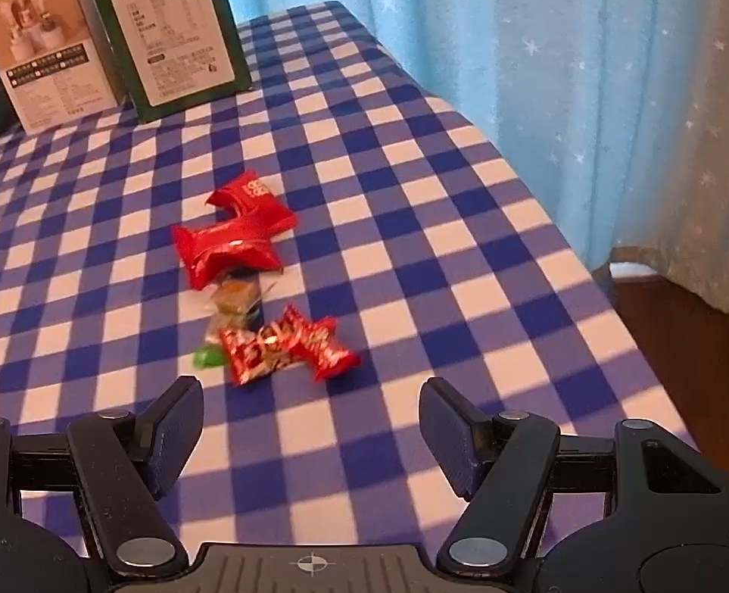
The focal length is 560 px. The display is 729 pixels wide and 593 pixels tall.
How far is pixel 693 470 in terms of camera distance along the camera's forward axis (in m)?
0.074

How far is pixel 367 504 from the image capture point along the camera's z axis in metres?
0.253

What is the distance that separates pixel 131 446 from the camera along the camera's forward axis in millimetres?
89

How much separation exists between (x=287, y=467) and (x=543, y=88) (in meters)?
0.804

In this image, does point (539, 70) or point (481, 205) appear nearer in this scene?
point (481, 205)

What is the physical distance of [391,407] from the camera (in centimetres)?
28.8

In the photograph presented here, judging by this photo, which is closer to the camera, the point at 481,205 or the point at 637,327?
the point at 481,205

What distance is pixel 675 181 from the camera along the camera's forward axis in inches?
41.85

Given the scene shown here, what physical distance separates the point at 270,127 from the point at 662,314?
109.8 centimetres

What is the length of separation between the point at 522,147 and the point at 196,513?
872 millimetres

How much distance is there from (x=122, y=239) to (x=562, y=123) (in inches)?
30.06

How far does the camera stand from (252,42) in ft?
2.182

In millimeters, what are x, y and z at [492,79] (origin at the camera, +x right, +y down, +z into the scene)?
(219, -356, 883)

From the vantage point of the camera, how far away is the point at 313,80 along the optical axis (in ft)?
1.807

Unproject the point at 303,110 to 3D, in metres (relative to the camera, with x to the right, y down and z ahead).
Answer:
(-0.055, -0.173, 0.507)

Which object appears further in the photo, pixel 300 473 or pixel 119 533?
pixel 300 473

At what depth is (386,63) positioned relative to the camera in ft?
1.814
